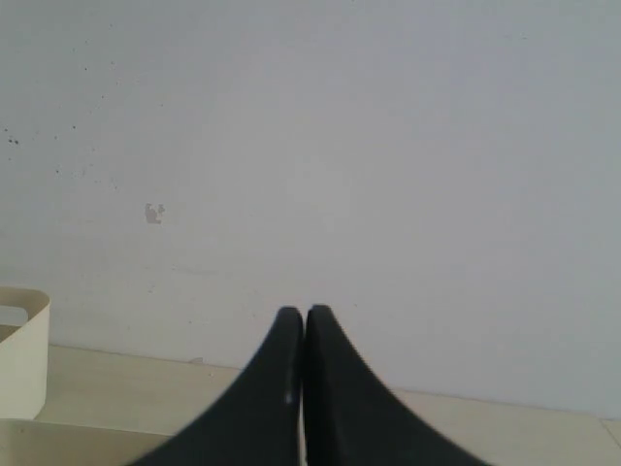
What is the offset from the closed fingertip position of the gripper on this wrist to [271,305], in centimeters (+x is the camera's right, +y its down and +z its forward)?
(-5.4, 10.3, 57.0)

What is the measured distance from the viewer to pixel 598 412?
0.686 meters

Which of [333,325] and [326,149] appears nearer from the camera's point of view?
[333,325]

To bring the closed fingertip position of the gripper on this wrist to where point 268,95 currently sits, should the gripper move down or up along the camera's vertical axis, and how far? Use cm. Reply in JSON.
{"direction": "up", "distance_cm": 18.2}

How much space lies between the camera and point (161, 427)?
570mm

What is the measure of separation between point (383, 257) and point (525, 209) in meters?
0.193

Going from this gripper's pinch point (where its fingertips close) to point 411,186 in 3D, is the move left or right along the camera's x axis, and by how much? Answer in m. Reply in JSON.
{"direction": "right", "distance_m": 0.137}

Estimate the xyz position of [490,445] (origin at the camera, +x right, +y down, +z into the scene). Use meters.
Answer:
(0.224, 0.288, 0.597)

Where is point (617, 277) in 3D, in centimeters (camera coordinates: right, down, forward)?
(40.8, 8.6, 63.8)

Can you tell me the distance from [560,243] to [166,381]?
562mm

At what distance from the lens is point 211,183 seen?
25.67 inches

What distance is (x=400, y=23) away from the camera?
0.586 metres

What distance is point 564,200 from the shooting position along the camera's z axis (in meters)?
0.620

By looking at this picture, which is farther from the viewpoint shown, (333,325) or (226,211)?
(226,211)

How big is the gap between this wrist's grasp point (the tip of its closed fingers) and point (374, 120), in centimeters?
52.4

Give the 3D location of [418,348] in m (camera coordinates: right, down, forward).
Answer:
(0.157, 0.194, 0.685)

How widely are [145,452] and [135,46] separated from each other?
0.476m

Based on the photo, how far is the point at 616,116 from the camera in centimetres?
59.1

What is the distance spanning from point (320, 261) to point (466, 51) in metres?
0.327

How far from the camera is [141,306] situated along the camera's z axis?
0.703 metres

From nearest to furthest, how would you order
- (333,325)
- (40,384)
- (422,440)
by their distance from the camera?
(422,440)
(333,325)
(40,384)

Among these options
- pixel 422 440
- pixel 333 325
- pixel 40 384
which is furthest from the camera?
pixel 40 384

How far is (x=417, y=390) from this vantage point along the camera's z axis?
70.0cm

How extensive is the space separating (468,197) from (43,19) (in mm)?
594

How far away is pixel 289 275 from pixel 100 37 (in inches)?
15.68

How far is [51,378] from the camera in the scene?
0.654 m
